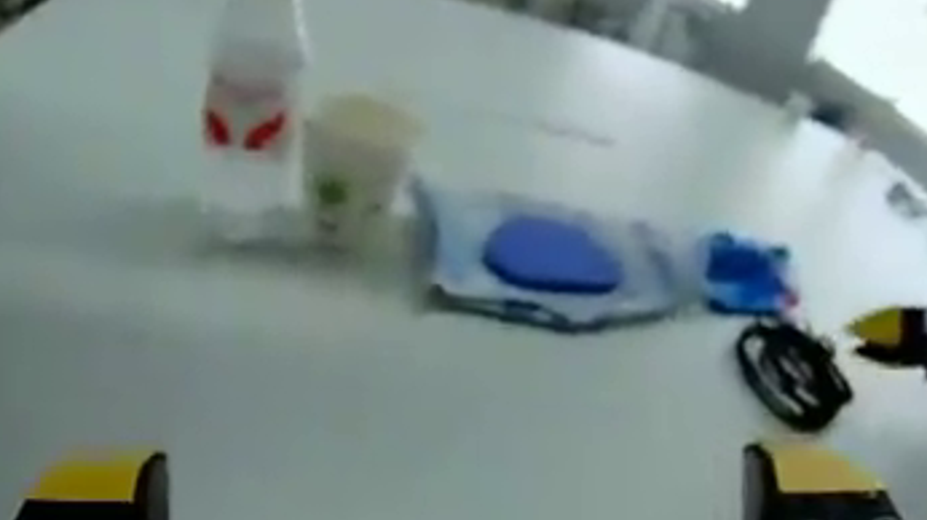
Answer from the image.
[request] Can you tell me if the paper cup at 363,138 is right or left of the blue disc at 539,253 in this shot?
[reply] Left.
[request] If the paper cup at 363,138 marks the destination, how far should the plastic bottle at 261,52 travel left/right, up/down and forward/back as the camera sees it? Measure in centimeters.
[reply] 4.8 centimeters right, 4.0 centimeters down, 3.9 centimeters forward.
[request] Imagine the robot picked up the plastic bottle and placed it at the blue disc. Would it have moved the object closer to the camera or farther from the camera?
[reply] Farther.
